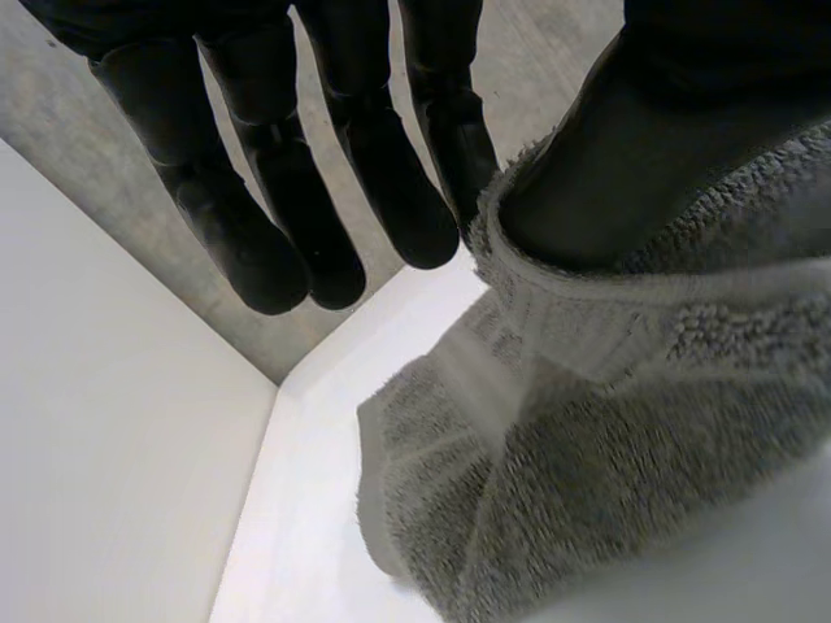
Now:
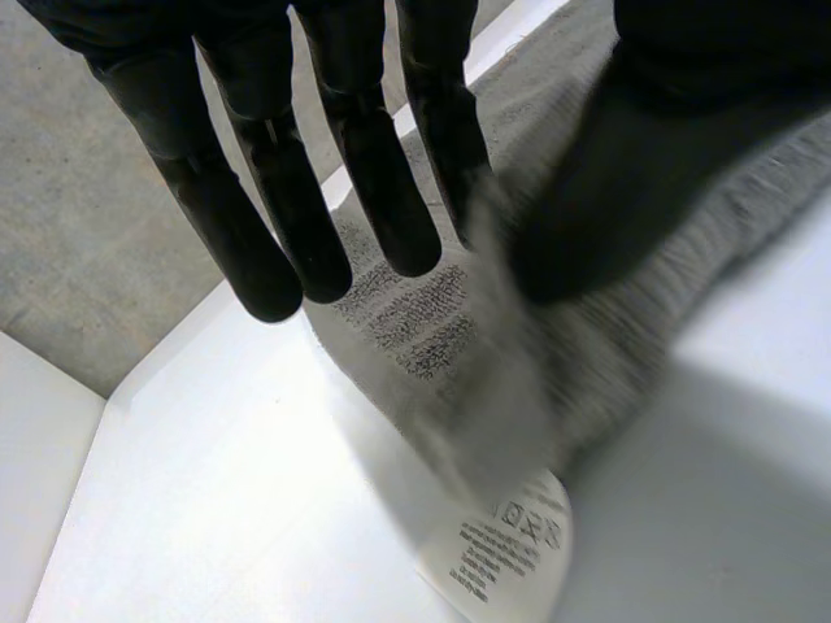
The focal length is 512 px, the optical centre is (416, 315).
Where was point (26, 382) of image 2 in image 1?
[217, 366]
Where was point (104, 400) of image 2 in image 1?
[276, 387]
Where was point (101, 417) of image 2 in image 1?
[275, 402]
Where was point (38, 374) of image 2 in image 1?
[226, 359]
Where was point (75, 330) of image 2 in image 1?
[256, 321]
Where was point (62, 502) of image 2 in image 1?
[243, 483]
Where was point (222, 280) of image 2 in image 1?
[385, 282]
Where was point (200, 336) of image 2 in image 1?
[365, 340]
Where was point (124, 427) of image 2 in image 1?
[294, 420]
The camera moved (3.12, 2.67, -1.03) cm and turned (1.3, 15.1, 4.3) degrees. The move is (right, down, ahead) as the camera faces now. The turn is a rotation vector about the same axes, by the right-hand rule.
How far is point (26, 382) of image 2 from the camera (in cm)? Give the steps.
Same point in image 1: (217, 366)
Lens distortion: small
Without the rotation = (217, 366) rotated by (-1.3, -15.1, -4.3) degrees = (44, 409)
Disparity in y = 409 − 382 = 27 px
Pixels from centre = 409 − 315 = 94 px
Depth = (focal length × move down − pixels from centre × move ahead) ÷ disparity = (512 × 2.67 − 94 × (-1.03)) ÷ 27 = (1367.04 − (-96.82)) ÷ 27 = 1463.86 ÷ 27 = 54.2 cm
